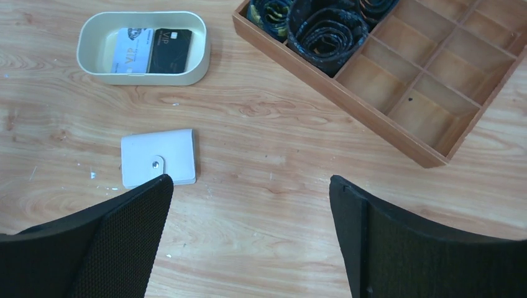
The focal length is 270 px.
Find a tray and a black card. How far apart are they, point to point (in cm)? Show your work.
Tray: pixel (97, 38), depth ≈ 41.6 cm
Black card: pixel (169, 56), depth ≈ 41.2 cm
Offset across the image ≈ 11.8 cm
Depth offset = 41.6 - 41.2 = 0.4 cm
Total distance = sqrt(offset across the image^2 + depth offset^2) = sqrt(11.8^2 + 0.4^2) = 11.8 cm
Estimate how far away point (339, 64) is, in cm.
34.7
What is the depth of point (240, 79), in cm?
41.0
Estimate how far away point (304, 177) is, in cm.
37.5
